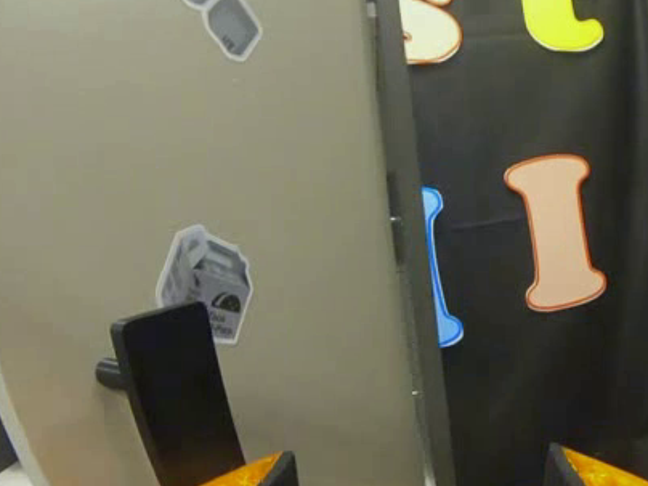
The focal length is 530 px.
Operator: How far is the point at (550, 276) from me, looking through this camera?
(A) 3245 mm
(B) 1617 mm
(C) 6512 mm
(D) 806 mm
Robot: (D) 806 mm
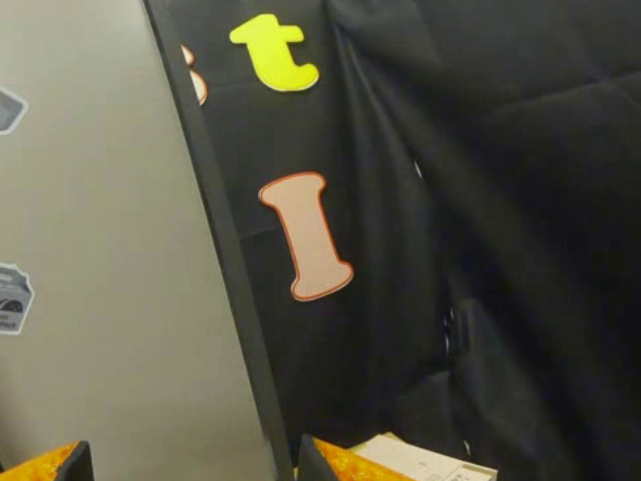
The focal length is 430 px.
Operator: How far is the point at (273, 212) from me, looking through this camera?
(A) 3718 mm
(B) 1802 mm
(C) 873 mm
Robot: (C) 873 mm
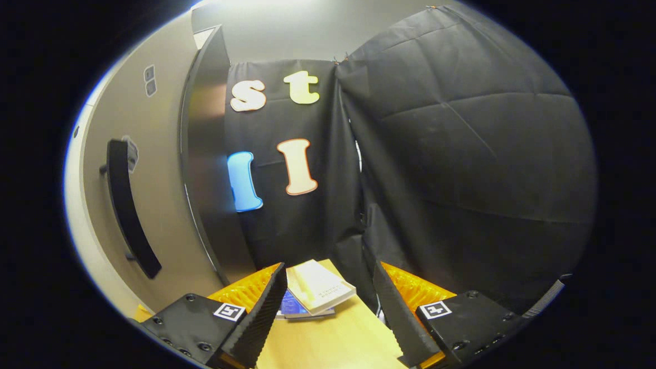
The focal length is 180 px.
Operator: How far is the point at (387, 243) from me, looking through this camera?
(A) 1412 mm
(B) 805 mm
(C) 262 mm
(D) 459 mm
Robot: (B) 805 mm
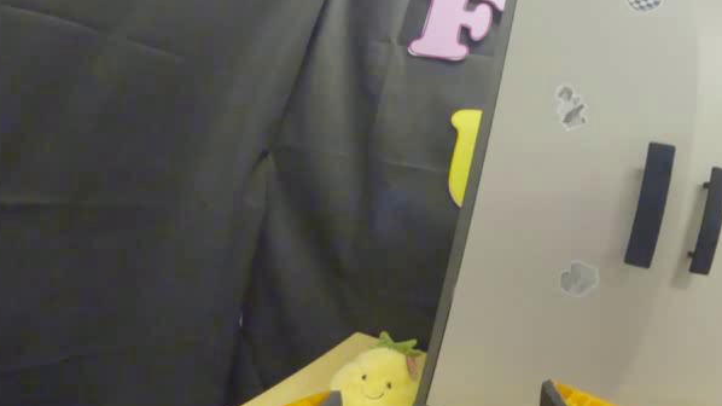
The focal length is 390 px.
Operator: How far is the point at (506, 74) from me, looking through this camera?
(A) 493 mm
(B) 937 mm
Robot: (A) 493 mm
